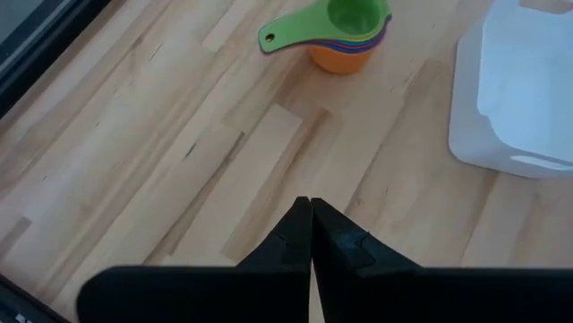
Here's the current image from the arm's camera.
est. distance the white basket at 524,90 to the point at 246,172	14.3 inches
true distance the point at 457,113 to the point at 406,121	2.2 inches
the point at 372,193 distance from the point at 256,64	8.2 inches
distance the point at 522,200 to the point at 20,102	23.3 inches
